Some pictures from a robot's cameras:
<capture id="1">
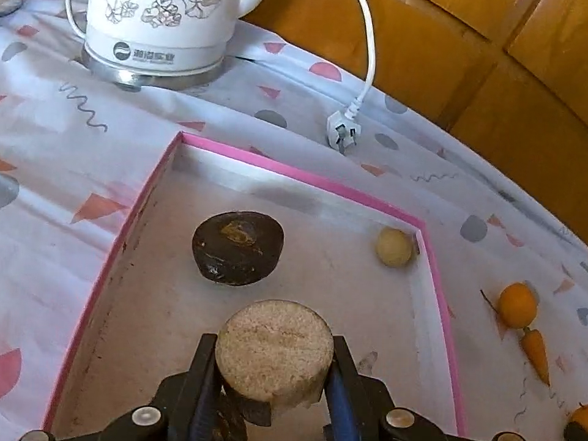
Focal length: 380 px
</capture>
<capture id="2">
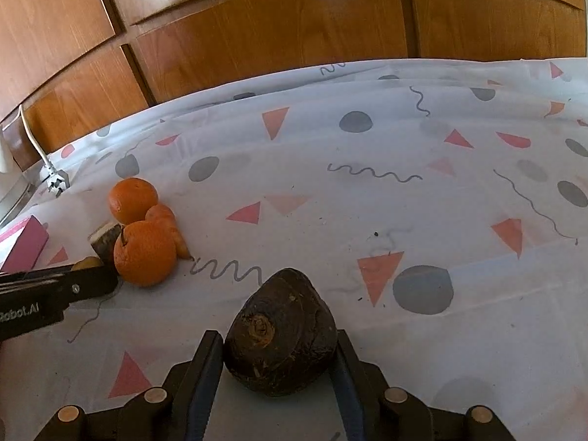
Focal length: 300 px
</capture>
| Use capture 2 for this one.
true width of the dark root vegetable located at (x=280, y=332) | 4.3cm |
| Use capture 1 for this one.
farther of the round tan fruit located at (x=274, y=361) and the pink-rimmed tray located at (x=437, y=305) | The pink-rimmed tray |
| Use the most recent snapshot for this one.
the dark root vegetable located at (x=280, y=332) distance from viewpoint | 10.2cm |
